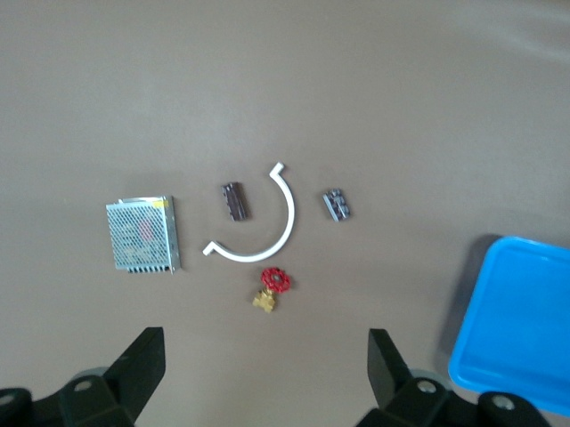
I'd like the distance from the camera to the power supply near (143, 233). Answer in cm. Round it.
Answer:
57 cm
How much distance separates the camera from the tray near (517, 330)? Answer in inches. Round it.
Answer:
23 in
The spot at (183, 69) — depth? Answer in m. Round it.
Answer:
0.56 m
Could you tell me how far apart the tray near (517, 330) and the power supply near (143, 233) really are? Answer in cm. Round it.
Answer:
65 cm
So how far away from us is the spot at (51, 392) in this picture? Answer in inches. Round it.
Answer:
26 in
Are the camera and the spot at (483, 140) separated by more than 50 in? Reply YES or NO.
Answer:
NO
